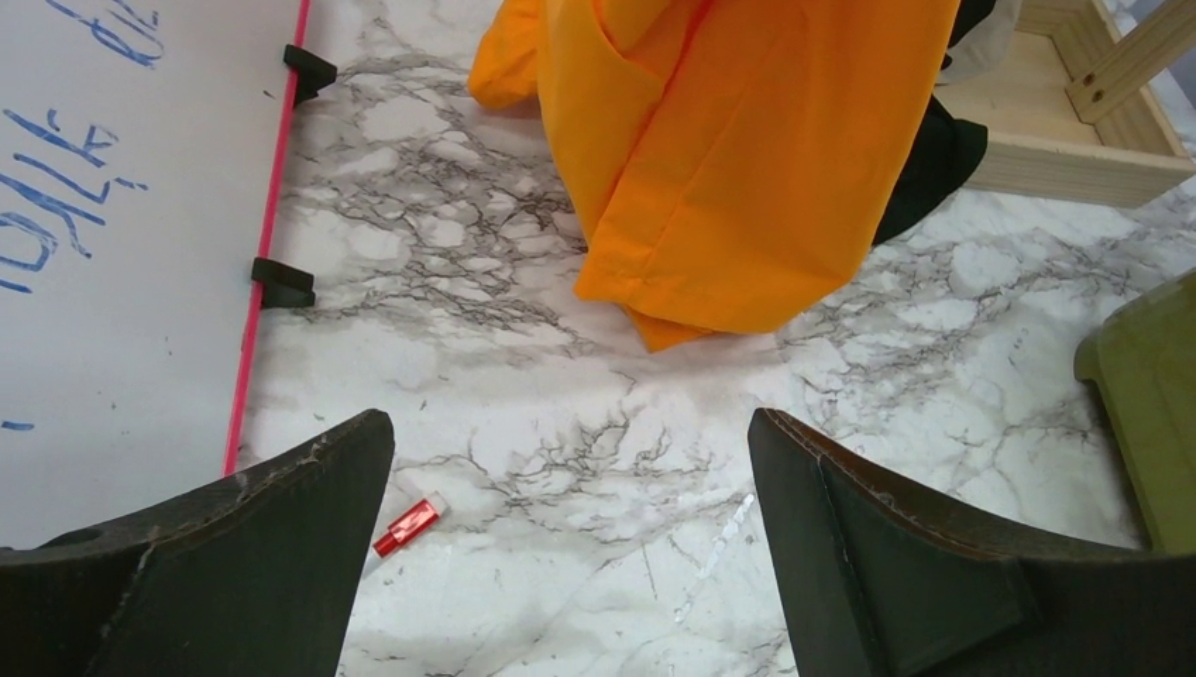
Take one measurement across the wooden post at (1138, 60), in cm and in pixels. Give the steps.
Real size ≈ 4.5 cm
Endpoints: (1121, 41), (1153, 77)
Size in pixels = √((1153 − 1121)² + (77 − 41)²) = 48 px
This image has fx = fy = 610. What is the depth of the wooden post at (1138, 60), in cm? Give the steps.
Depth = focal length × real size ÷ size in pixels = 610 × 4.5 ÷ 48 = 57.2 cm
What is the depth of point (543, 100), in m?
0.29
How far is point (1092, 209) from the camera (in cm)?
55.7
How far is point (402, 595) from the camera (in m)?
0.31
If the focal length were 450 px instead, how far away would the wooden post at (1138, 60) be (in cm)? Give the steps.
Depth = focal length × real size ÷ size in pixels = 450 × 4.5 ÷ 48 = 42.2 cm
